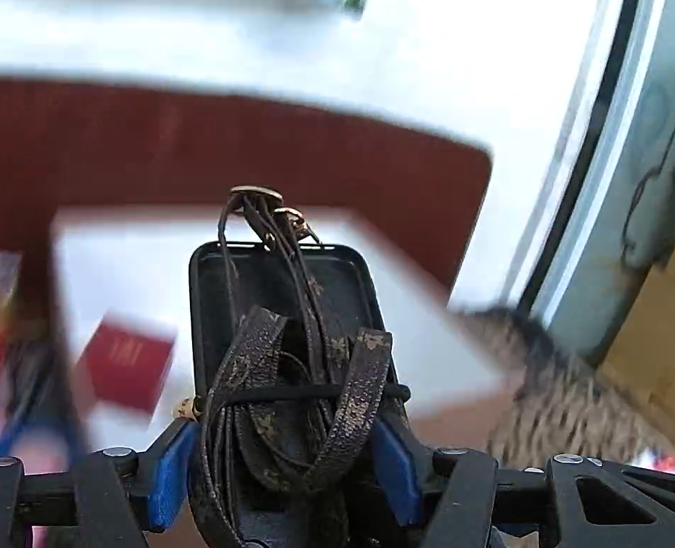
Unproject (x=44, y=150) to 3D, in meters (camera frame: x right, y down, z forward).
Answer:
(-0.233, -0.103, 0.369)

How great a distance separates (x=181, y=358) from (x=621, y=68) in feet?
2.745

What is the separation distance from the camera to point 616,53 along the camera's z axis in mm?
749

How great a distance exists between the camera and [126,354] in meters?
0.397

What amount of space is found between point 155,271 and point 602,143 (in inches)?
30.14

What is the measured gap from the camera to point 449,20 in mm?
564

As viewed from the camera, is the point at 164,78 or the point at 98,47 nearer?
the point at 98,47

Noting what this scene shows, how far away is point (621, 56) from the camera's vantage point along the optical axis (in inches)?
29.94

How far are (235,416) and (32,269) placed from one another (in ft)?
1.177

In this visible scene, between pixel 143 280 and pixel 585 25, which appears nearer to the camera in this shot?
pixel 143 280

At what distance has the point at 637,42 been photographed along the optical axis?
747 mm

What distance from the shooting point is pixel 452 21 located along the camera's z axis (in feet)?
1.860

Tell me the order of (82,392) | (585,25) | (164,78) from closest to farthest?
(82,392), (164,78), (585,25)

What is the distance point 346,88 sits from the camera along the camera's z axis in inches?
21.08

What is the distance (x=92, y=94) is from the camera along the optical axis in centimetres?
37.3

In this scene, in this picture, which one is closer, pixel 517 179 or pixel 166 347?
pixel 166 347

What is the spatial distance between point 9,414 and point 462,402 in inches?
12.06

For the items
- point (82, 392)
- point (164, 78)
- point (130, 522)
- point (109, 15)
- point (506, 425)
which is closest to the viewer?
point (130, 522)

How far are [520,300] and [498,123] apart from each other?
0.355 meters

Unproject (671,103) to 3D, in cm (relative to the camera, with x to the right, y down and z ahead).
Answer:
(72.4, -37.0, 92.6)

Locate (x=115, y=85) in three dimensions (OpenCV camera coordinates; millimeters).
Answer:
(-176, -156, 381)

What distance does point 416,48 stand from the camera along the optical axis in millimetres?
559

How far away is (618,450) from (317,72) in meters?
0.530
